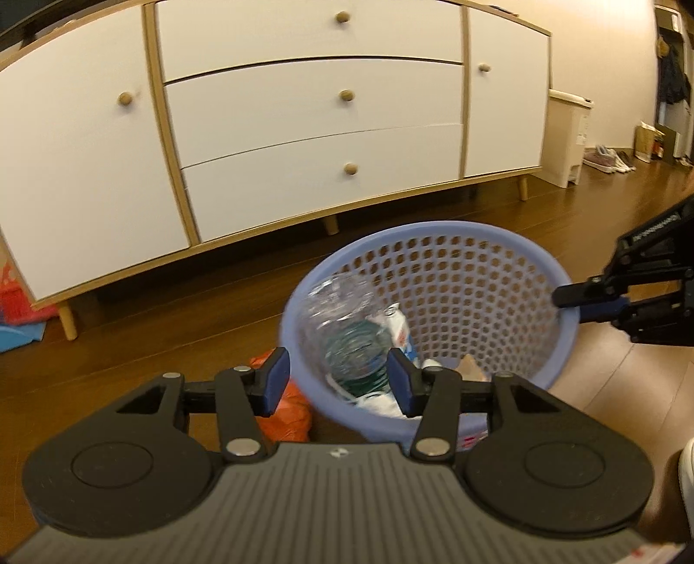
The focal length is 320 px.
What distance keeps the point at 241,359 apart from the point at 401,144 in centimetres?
51.5

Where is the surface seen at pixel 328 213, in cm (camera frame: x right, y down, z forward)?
(-2.0, -13.1, 63.5)

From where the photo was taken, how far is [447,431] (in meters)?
0.066

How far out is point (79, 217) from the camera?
0.409 m

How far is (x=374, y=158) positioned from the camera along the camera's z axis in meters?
0.616

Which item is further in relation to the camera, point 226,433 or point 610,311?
point 610,311

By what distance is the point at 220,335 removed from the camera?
1.726 feet

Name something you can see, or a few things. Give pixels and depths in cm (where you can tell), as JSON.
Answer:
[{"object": "pale blue perforated plastic basket", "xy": [434, 243]}, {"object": "orange crumpled wrapper", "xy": [291, 408], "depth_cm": 33.8}]

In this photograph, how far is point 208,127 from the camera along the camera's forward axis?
17.70 inches

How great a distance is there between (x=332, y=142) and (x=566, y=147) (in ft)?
3.299

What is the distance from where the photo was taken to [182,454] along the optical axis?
2.18 inches

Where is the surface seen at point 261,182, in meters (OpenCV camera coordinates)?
(-0.137, -0.169, 0.542)

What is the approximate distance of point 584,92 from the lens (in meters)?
1.130

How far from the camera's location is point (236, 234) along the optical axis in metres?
0.571

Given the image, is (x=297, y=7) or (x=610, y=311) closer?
(x=610, y=311)

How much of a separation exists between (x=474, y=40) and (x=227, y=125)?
57.7 cm

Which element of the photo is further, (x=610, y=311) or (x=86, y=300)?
(x=86, y=300)

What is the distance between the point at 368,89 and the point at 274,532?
635 millimetres
